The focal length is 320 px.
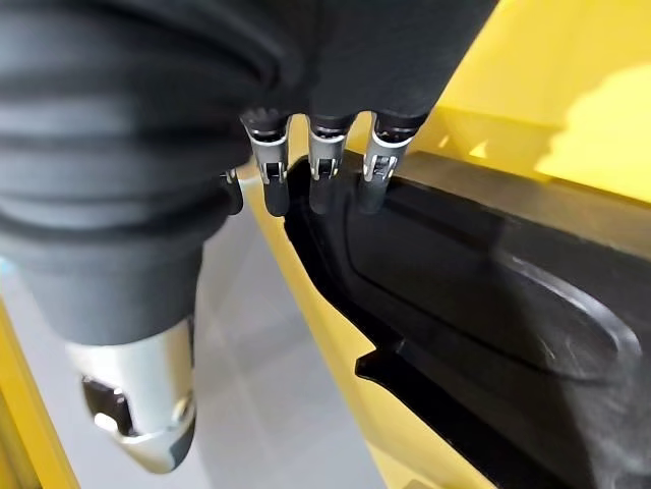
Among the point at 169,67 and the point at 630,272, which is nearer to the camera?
the point at 169,67

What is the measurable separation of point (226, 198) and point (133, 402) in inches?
1.97

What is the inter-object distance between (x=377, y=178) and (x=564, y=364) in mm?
126

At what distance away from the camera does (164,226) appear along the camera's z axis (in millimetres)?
54

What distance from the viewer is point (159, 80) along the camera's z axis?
0.140ft

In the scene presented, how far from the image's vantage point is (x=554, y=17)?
0.370ft

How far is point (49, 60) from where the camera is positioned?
0.04 metres

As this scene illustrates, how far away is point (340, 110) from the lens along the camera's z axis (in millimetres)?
83

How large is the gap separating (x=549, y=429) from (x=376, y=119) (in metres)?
0.18

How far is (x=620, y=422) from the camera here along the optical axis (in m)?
0.14

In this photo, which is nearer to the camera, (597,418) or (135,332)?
(135,332)

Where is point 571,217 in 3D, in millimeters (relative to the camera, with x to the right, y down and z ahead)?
(94, -16, 116)

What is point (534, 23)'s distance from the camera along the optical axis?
0.12 metres

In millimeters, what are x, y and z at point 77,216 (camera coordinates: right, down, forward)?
(-35, -7, 48)

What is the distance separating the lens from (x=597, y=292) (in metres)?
0.13

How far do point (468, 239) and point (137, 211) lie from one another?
0.556 ft

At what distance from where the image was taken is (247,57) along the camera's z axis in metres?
0.05

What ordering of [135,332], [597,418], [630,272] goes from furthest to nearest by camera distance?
[597,418] → [630,272] → [135,332]

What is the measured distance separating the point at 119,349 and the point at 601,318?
17.4cm

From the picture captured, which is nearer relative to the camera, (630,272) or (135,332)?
(135,332)

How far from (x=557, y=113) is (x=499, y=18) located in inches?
1.75

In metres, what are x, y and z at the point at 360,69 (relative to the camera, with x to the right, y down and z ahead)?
(0.011, -0.041, 0.069)

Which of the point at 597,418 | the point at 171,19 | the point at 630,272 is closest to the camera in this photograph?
the point at 171,19
